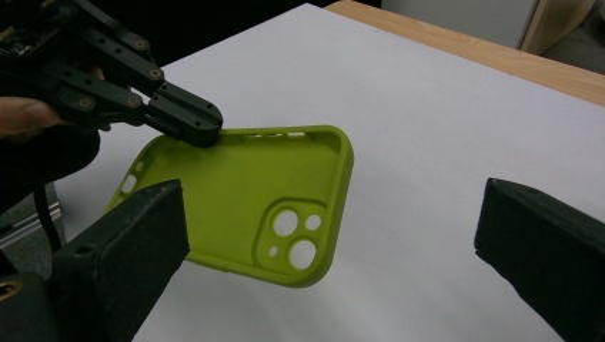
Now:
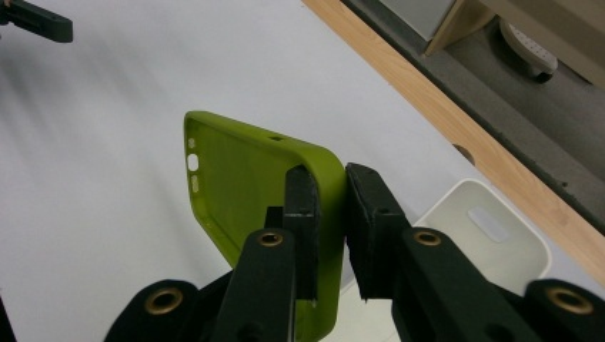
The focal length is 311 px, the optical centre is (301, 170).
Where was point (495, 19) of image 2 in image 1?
[593, 11]
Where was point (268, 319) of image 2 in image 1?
on the gripper
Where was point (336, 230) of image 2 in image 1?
on the gripper
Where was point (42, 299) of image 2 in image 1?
out of view
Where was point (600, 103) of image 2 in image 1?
out of view
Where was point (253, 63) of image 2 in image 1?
[340, 91]
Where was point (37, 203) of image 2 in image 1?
hidden
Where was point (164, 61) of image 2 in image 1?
[250, 110]
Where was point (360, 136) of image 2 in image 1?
[495, 136]
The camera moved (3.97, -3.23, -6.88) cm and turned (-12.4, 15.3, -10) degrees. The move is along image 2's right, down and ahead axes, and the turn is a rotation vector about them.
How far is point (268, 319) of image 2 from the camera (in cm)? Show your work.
Same point in image 1: it moves with the camera, so can't triangulate
Depth by eye ≈ 4.7 cm
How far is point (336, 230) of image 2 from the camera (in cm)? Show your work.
Same point in image 1: it moves with the camera, so can't triangulate
Depth by eye ≈ 8.8 cm
